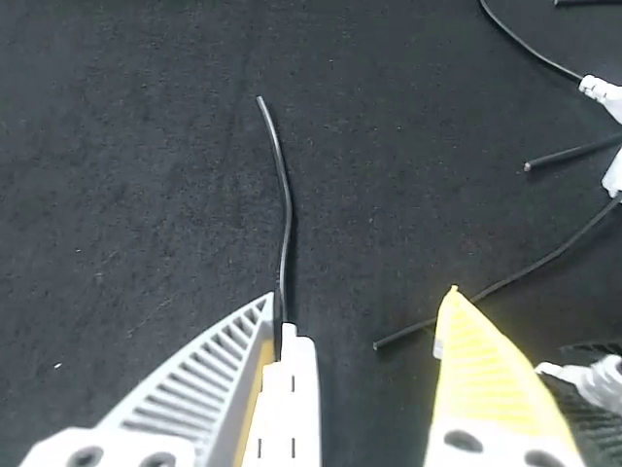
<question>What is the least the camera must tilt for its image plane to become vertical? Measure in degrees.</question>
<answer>64°</answer>
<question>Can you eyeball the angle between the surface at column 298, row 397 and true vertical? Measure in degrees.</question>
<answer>76°</answer>
